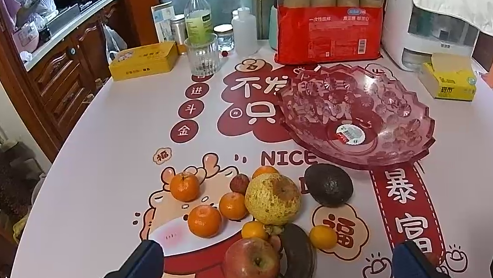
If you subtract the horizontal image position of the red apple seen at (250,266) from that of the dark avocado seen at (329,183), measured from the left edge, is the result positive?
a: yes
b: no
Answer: a
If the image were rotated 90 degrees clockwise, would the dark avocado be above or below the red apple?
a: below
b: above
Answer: a
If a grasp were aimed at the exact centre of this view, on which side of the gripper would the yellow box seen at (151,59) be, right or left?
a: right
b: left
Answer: b
